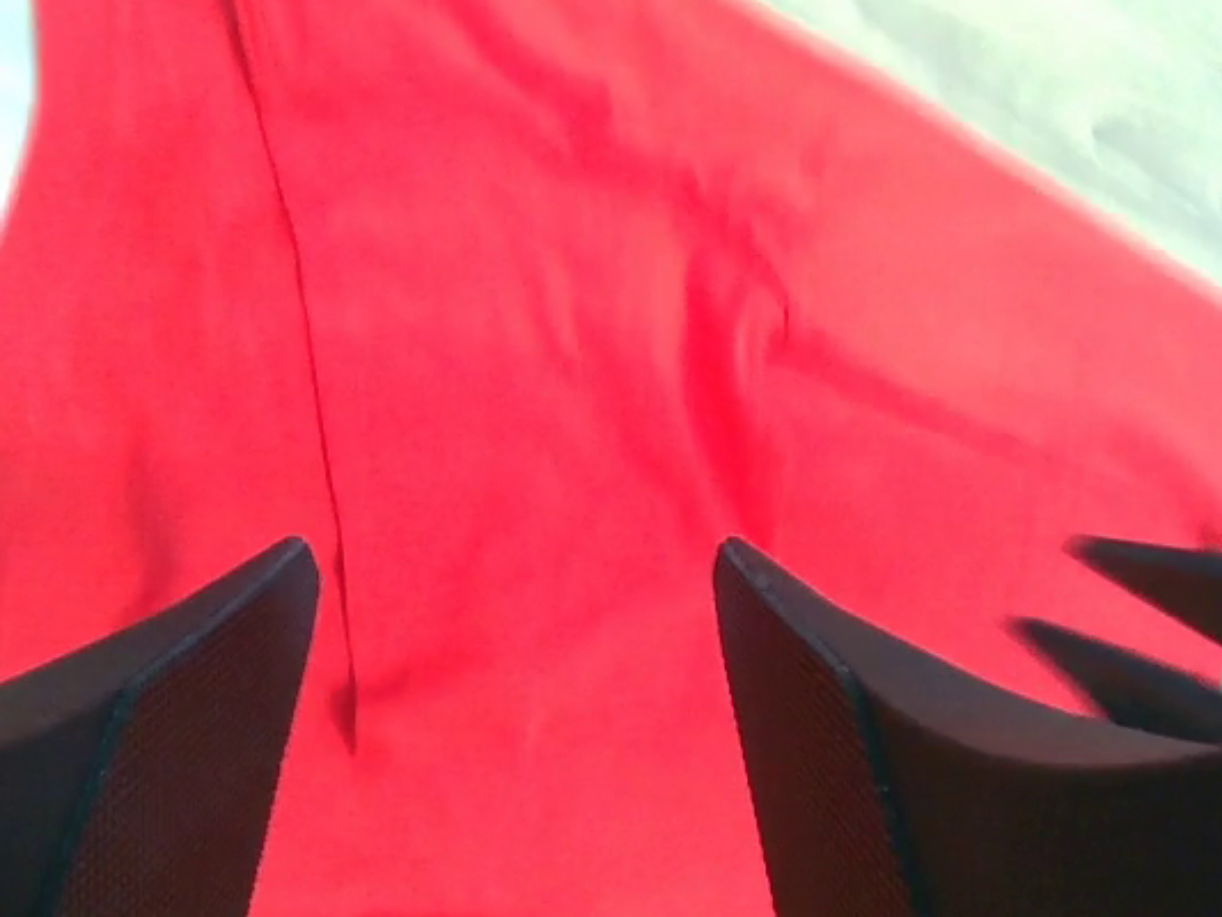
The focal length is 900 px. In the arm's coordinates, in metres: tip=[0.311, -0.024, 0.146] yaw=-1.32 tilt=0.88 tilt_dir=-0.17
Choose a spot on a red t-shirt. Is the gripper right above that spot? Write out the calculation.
Red t-shirt: pixel (441, 244)
Where the gripper would land: (331, 471)
Error right in the picture ≈ 0.034 m
Error up in the picture ≈ 0.068 m
Picture right, in the arm's axes = (cos(yaw), sin(yaw)) = (cos(-1.32), sin(-1.32)) = (0.248, -0.969)
Picture up, in the arm's axes = (-sin(yaw), cos(yaw)) = (0.969, 0.248)
Move = error right × picture right + error up × picture up = 0.034 × (0.248, -0.969) + 0.068 × (0.969, 0.248) = (0.074, -0.016) m
Goal = tip + move = (0.311, -0.024) + (0.074, -0.016) = (0.385, -0.040) m
Length of the move = √(0.074² + (-0.016)²) = 0.076 m
Lined up (within 0.02 m)? 0.076 ≥ 0.02, so no
